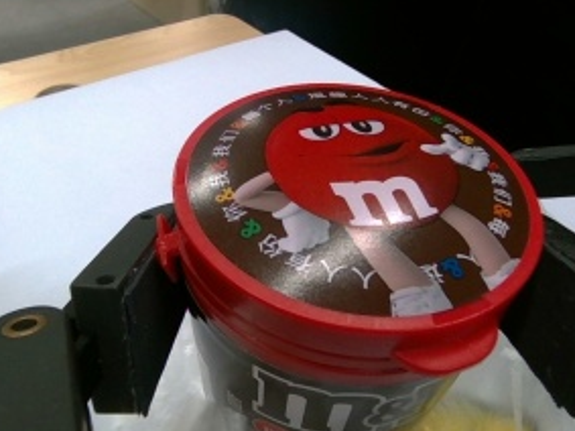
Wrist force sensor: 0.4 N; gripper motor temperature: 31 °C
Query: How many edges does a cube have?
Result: Twelve edges
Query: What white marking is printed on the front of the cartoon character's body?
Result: It has a white lowercase letter m on it.
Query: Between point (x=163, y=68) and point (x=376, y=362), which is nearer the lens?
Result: Point (x=376, y=362) is closer.
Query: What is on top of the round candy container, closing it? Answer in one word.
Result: Lid
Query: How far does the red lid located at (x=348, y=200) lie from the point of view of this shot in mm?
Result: That's 78 mm.
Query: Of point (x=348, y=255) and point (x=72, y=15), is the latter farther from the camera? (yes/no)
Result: yes
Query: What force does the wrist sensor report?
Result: The wrist sensor reports a force of 0.4 N.
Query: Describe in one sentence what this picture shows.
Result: A round M&M's container with a red-rimmed lid sits between the black jaws of a gripper, with a white surface behind it.
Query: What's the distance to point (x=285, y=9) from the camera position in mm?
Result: 1290 mm or so.
